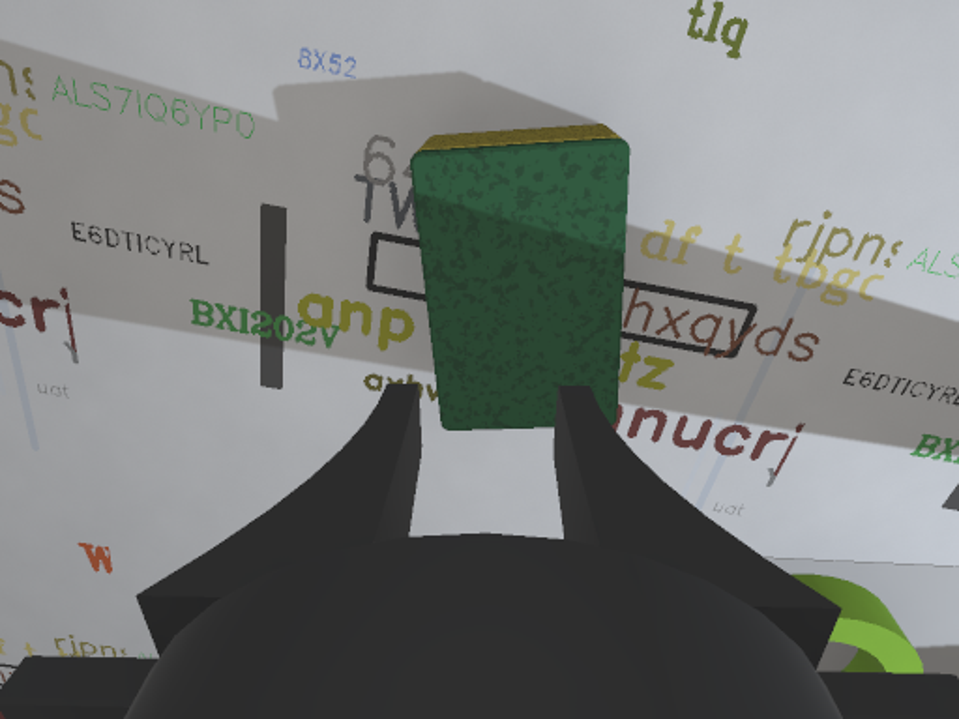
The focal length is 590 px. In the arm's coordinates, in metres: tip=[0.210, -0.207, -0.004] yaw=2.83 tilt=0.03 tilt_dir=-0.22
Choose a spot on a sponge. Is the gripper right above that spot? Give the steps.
Sponge: pixel (523, 270)
Where the gripper would land: (494, 309)
Error right in the picture ≈ 0.008 m
Error up in the picture ≈ 0.013 m
Picture right, in the arm's axes = (cos(yaw), sin(yaw)) = (cos(2.83), sin(2.83)) = (-0.952, 0.307)
Picture up, in the arm's axes = (-sin(yaw), cos(yaw)) = (-0.307, -0.952)
Move = error right × picture right + error up × picture up = 0.008 × (-0.952, 0.307) + 0.013 × (-0.307, -0.952) = (-0.012, -0.010) m
Target = tip + move = (0.210, -0.207) + (-0.012, -0.010) = (0.198, -0.217) m
Distance to move = √((-0.012)² + (-0.010)²) = 0.016 m
Lined up (within 0.02 m)? 0.016 < 0.02, so yes
